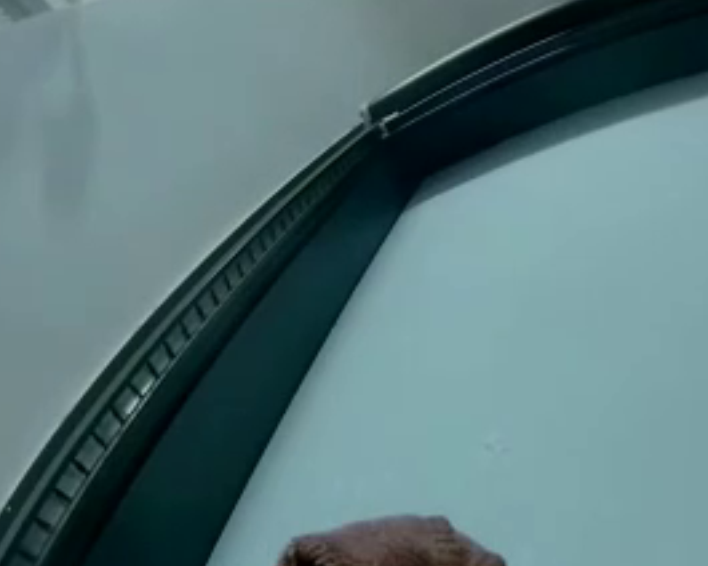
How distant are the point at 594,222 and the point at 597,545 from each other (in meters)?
0.189

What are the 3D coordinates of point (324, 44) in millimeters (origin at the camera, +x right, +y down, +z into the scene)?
(-51, -398, 670)

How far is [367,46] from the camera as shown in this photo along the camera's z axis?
80.5 cm

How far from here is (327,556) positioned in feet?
0.225

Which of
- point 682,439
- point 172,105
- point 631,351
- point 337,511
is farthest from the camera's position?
point 172,105

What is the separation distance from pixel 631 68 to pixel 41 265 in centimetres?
54.8

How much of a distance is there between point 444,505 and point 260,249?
0.213m

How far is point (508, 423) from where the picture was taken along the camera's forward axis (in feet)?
0.451

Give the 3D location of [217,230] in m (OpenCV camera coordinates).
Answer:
(-0.125, -0.051, 0.381)

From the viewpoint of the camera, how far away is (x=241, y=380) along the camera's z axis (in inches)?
9.29

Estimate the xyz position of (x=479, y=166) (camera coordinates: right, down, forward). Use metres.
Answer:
(0.132, -0.130, 0.439)

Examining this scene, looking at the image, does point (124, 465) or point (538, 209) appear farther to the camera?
point (538, 209)

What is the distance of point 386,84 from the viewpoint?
80.7 cm

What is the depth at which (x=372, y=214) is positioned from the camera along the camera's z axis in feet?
1.365

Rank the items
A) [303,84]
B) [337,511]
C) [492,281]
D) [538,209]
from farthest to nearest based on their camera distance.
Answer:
[303,84], [538,209], [492,281], [337,511]

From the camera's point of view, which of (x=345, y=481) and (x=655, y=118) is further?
(x=655, y=118)

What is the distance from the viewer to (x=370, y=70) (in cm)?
76.9

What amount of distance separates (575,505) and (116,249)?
33.6 centimetres

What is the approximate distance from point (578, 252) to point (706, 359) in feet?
0.341

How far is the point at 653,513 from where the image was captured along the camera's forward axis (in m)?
0.079

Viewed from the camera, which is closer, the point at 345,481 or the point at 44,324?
the point at 345,481

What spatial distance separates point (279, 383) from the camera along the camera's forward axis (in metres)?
0.256

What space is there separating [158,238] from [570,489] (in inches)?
13.37
